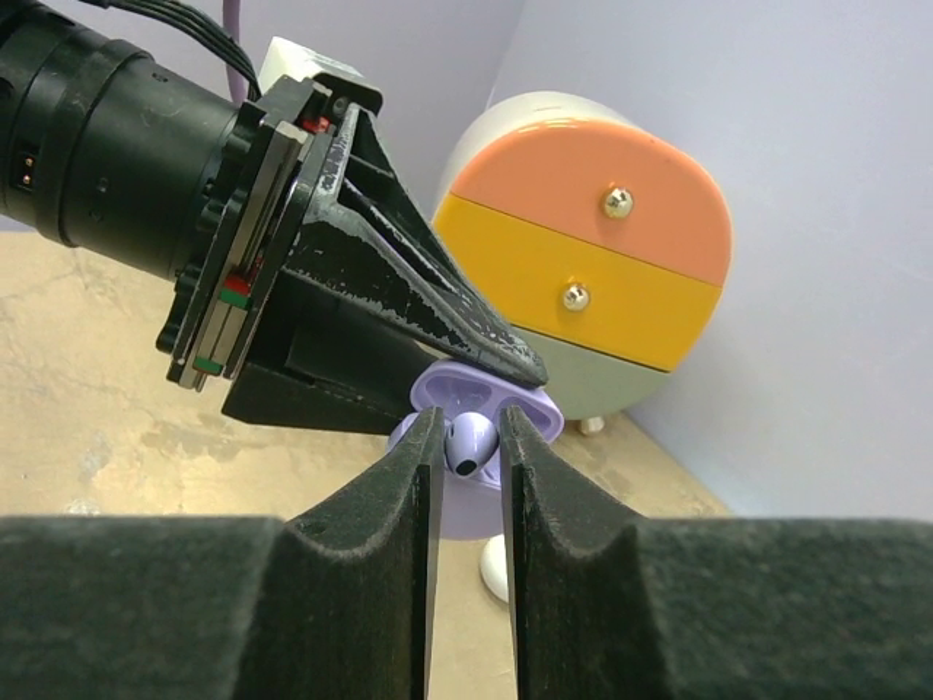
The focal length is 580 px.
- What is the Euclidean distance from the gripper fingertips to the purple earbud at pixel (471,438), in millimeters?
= 10
